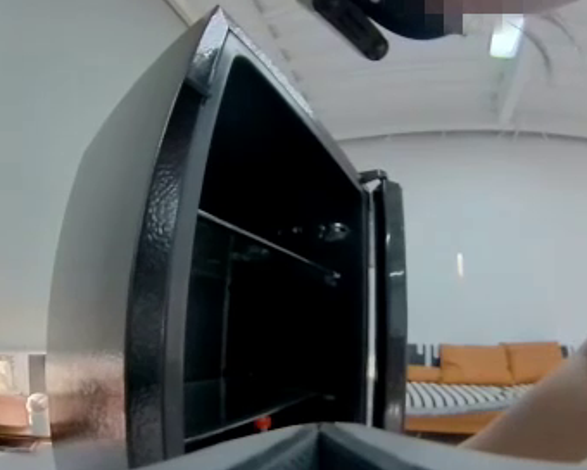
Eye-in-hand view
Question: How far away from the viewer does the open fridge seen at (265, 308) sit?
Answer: 0.49 metres

